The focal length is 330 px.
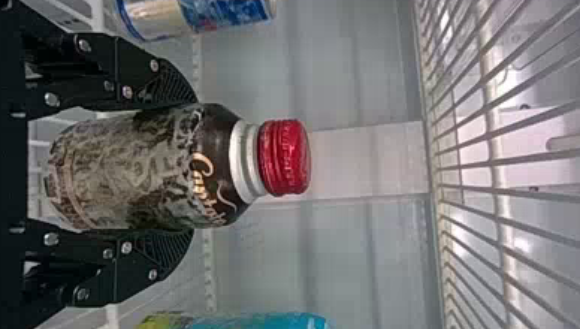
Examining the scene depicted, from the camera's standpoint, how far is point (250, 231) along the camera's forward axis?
426 millimetres

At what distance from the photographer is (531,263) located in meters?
0.153

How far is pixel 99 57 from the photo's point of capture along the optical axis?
114mm

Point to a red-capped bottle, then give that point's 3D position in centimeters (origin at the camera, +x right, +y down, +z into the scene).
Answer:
(150, 169), at (-5.6, 0.2, 13.2)

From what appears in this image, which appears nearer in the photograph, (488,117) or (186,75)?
(488,117)

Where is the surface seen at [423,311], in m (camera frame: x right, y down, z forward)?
(0.157, 0.173, 0.371)

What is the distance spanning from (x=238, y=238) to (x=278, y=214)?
2.53 inches

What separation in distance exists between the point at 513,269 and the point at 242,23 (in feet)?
0.870

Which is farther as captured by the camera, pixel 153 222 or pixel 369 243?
pixel 369 243

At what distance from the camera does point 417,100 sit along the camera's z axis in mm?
383

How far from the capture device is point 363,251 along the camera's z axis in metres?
0.392

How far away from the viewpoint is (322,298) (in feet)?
1.318

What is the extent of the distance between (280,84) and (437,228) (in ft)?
0.838

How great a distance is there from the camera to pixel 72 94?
0.346 ft

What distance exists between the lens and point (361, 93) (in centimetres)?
39.7

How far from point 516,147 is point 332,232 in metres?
0.225

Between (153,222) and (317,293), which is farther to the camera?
(317,293)

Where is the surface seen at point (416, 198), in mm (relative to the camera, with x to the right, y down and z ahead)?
(148, 39, 374)
